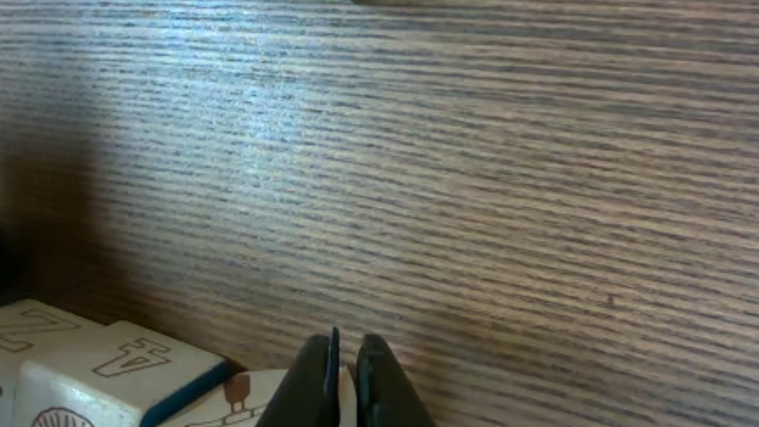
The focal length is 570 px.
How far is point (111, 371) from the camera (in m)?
0.111
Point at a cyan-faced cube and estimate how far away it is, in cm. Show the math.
Location: (104, 387)
Edges: (16, 395), (200, 395)
Size in the image = 200 - 16 = 184 px
Actual size ~ 3.4 cm
Depth = focal length * actual size / size in the image = 570 * 3.4 / 184 = 10.5 cm
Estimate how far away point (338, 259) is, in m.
0.118
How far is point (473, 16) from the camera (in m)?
0.108
